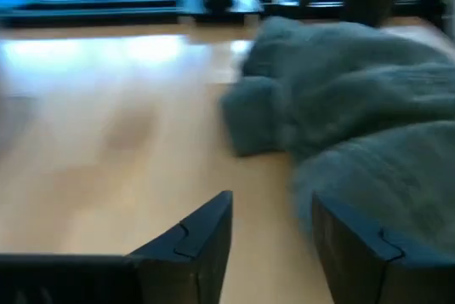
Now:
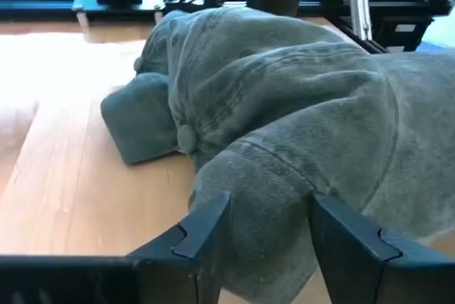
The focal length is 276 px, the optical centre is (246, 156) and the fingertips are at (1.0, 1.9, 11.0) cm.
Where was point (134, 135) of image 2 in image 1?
[245, 131]
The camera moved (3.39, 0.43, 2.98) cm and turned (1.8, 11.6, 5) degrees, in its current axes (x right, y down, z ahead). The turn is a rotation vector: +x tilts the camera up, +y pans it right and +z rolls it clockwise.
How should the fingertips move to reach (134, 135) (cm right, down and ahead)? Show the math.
In image 1: (245, 131)
Lens distortion: small
With the camera's turn undone = (245, 131) rotated by (-1.8, -11.6, -5) degrees = (187, 142)
Disparity in x = 187 - 134 = 53 px
Pixels from centre = 187 - 246 = -59 px
Depth = (focal length * move right - pixels from centre * move ahead) / disparity = (276 * 3.39 - (-59) * 2.98) / 53 = (935.64 - (-175.82)) / 53 = 1111.46 / 53 = 21.0 cm
Right of the camera = (x - centre x) * depth / focal length = (134 - 246) * 21.0 / 276 = -8.5 cm
Down from the camera = (y - centre y) * depth / focal length = (135 - 156) * 21.0 / 276 = -1.6 cm
From the fingertips = (right, down, depth) - fingertips = (-8.5, -1.6, 21.0) - (1.0, 1.9, 11.0) = (-9.5, -3.5, 10.0) cm
Is that point where the fingertips would close? no
